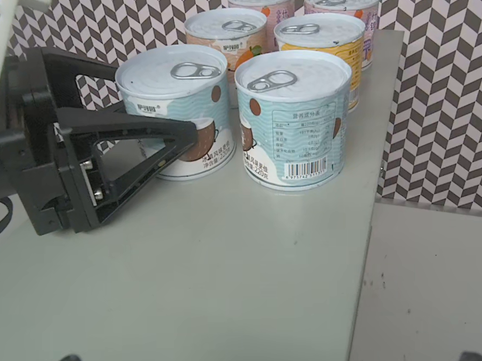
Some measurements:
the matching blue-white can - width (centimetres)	6.6
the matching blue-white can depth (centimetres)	20.9
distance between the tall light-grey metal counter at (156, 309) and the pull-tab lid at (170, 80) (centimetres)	13.7
